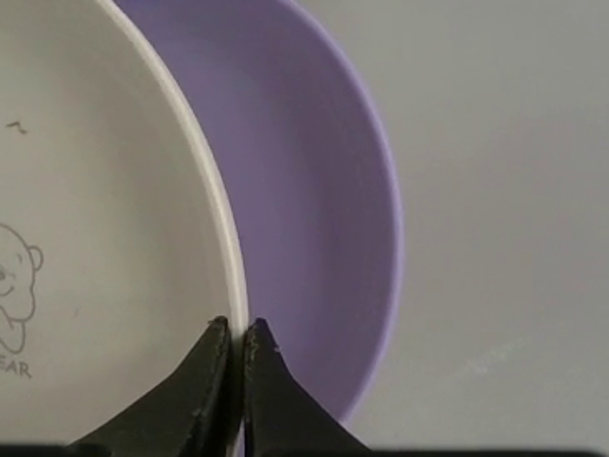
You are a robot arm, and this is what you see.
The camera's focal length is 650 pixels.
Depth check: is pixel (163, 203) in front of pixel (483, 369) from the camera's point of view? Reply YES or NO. YES.
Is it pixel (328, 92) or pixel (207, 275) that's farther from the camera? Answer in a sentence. Pixel (328, 92) is further away.
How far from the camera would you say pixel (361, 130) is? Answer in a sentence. The depth is 0.199 meters.
